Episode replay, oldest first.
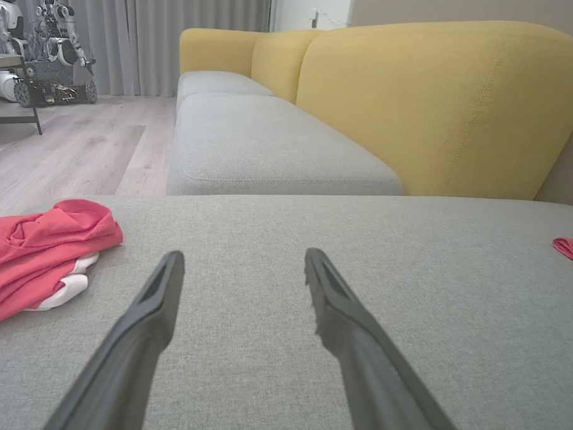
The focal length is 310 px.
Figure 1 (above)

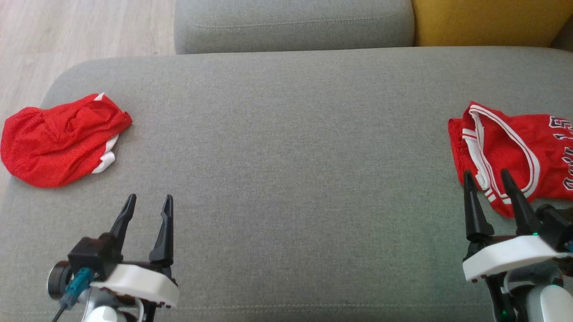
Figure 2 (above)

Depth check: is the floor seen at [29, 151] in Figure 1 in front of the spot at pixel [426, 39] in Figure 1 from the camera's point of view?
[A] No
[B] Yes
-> [A] No
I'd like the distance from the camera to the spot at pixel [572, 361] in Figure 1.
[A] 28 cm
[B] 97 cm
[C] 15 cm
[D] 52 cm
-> [A] 28 cm
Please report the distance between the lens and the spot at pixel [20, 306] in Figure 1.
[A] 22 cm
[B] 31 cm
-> [A] 22 cm
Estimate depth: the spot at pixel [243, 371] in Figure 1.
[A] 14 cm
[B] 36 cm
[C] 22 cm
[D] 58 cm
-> [C] 22 cm
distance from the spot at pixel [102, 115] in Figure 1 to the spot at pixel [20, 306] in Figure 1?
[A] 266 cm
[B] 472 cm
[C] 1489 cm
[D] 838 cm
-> [A] 266 cm
